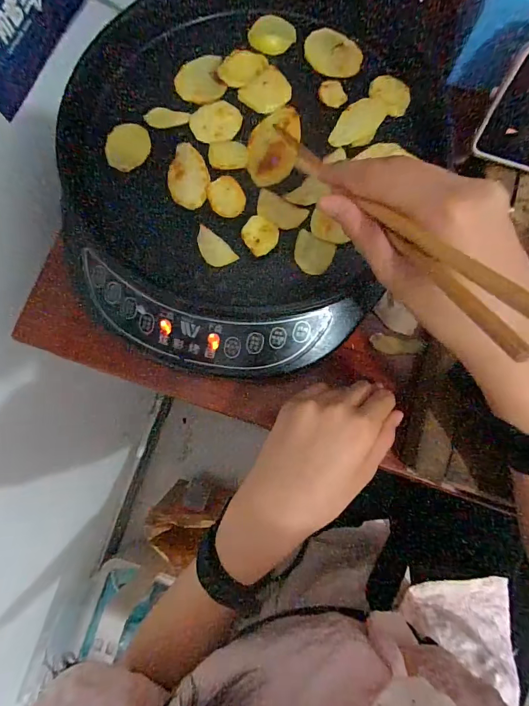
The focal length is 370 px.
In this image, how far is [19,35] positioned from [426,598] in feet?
2.287

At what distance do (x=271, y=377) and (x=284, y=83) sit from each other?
0.880 ft

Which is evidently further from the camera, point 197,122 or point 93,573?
point 93,573

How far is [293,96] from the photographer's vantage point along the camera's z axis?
0.335 m

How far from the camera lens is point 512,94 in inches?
11.48

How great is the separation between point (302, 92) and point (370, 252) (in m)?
0.229

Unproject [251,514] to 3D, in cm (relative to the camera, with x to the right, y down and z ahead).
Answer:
(-0.9, 10.7, 24.6)

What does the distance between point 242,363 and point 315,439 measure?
0.089 meters

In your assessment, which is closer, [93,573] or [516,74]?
[516,74]

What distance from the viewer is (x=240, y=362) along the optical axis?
0.981ft

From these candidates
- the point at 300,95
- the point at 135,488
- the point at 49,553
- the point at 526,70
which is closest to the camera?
the point at 526,70

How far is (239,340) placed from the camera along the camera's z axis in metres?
0.293

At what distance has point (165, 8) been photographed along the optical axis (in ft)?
1.114

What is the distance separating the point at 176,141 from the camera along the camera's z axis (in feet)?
1.075

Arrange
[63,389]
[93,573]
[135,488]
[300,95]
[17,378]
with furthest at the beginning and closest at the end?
[135,488] → [93,573] → [63,389] → [17,378] → [300,95]

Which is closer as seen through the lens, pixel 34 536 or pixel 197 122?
pixel 197 122

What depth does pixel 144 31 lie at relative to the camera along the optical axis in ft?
1.110

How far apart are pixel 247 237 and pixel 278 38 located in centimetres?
20.4

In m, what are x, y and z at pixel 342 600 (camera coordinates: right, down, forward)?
(0.085, 0.271, 0.407)

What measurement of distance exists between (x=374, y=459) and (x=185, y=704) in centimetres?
17.8

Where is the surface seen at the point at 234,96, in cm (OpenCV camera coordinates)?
(-2.7, -23.0, 33.3)

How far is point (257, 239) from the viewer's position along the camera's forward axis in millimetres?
307

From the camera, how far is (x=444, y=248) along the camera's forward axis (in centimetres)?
16.9
